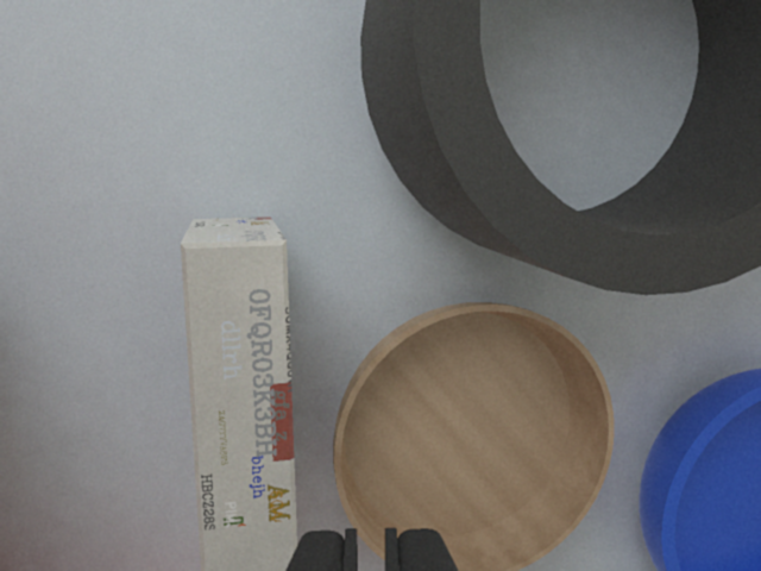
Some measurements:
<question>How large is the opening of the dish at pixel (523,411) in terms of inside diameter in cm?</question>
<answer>6.6 cm</answer>
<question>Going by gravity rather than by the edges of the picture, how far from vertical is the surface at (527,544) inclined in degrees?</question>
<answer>8 deg</answer>
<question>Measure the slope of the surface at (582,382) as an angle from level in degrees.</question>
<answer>76 deg</answer>
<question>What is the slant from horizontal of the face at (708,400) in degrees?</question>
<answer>80 deg</answer>
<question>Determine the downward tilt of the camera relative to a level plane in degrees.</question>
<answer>74 deg</answer>
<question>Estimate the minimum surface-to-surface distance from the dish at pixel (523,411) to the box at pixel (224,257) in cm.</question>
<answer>1.1 cm</answer>
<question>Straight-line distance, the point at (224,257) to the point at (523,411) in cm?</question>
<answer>9.8 cm</answer>
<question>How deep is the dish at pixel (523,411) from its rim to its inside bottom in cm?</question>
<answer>1.4 cm</answer>
